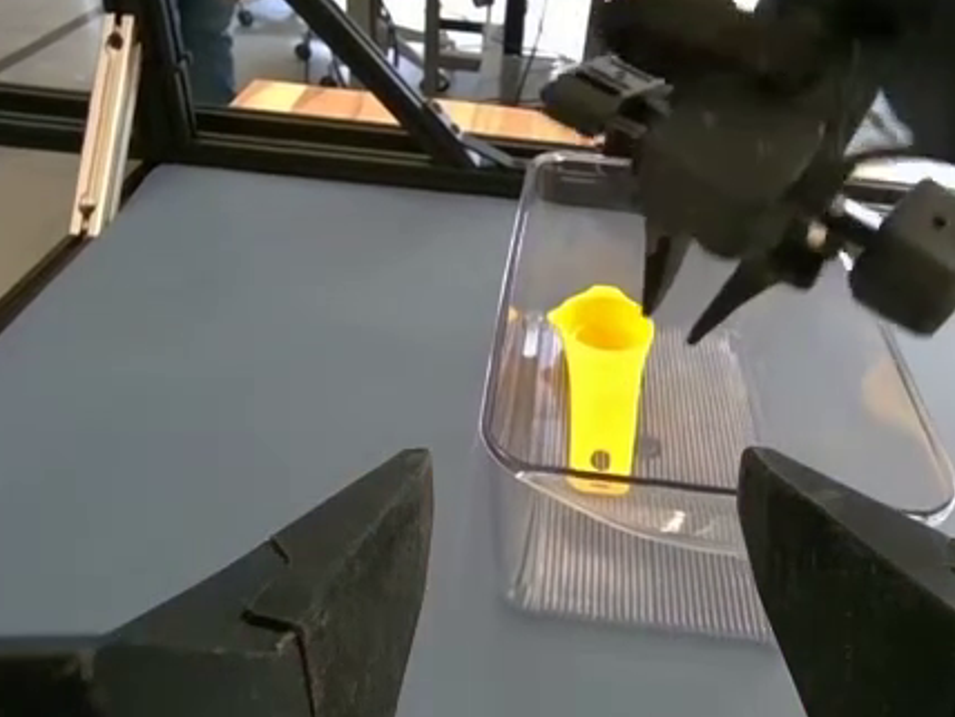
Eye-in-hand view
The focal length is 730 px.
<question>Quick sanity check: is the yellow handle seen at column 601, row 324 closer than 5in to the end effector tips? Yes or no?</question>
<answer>No</answer>
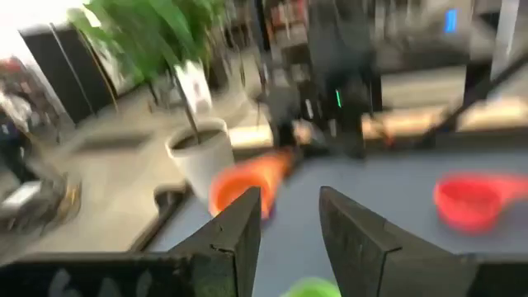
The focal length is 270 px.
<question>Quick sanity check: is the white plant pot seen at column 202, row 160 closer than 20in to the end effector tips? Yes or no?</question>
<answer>Yes</answer>
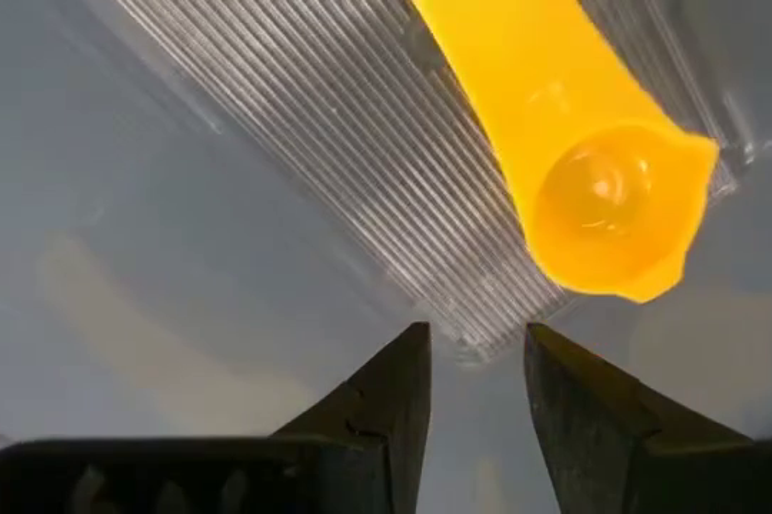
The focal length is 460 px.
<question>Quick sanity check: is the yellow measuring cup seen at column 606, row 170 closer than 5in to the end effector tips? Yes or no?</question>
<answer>Yes</answer>
